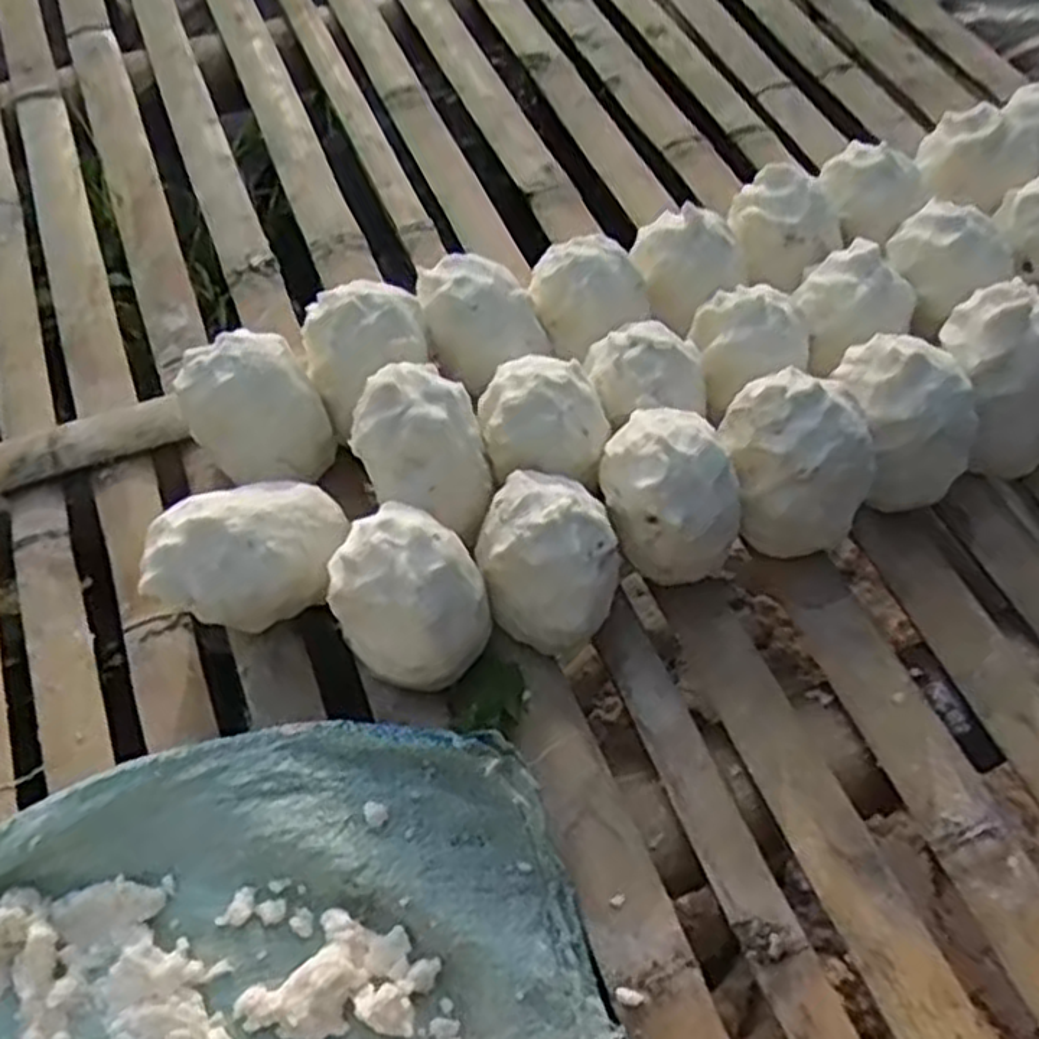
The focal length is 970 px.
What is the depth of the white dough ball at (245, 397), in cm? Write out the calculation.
Endpoints: (226, 331), (302, 482)
Physical size ≈ 10.9 cm
Size in pixels = √((302 − 226)² + (482 − 331)²) = 169 px
Distance from the camera = focal length × physical size ÷ size in pixels = 970 × 10.9 ÷ 169 = 62.6 cm
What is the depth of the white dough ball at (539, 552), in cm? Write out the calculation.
Endpoints: (547, 473), (548, 656)
Physical size ≈ 10.7 cm
Size in pixels = √((548 − 547)² + (656 − 473)²) = 183 px
Distance from the camera = focal length × physical size ÷ size in pixels = 970 × 10.7 ÷ 183 = 56.7 cm
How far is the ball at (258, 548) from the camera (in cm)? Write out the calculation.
Endpoints: (145, 537), (346, 537)
Physical size ≈ 11.9 cm
Size in pixels = 346 − 145 = 201 px
Distance from the camera = focal length × physical size ÷ size in pixels = 970 × 11.9 ÷ 201 = 57.4 cm
